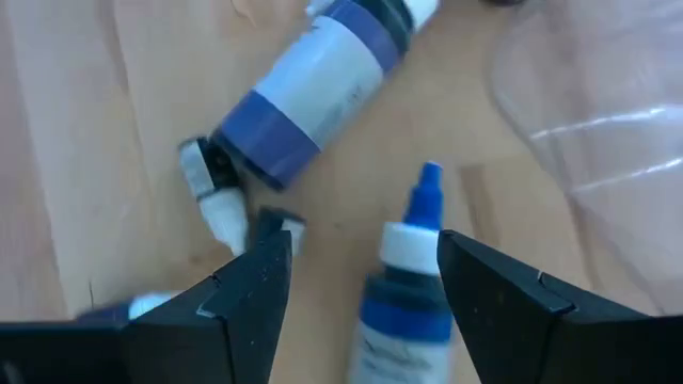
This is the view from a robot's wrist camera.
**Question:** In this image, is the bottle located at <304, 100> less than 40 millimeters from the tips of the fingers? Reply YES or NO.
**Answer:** NO

